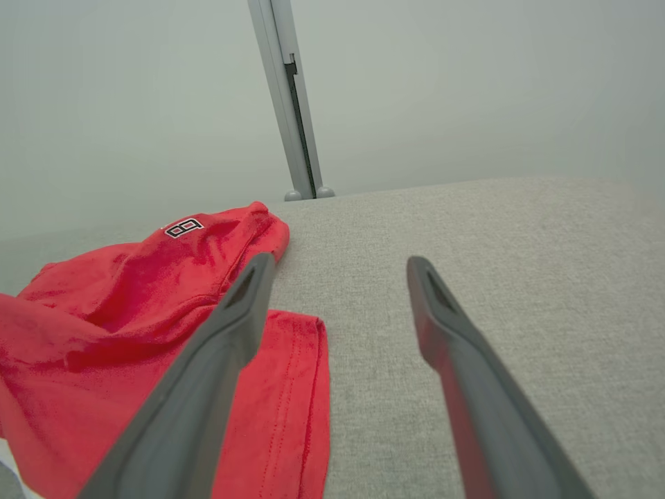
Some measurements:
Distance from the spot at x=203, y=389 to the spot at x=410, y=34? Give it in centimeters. roughly 62.8cm
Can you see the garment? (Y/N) Y
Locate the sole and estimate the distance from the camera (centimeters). no sole in this image
